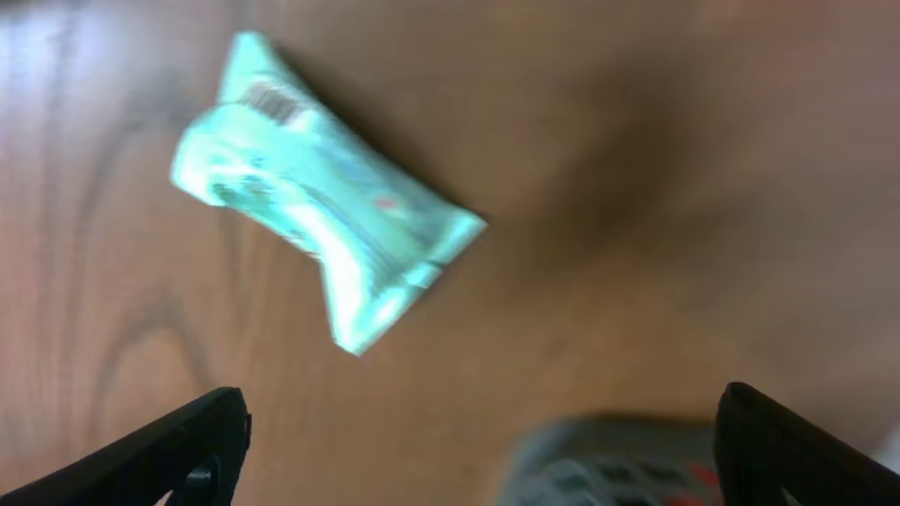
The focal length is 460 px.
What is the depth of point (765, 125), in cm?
22.8
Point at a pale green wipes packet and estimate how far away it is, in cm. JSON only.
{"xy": [273, 160], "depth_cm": 16.5}
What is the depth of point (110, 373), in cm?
25.0
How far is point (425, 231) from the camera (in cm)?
20.2
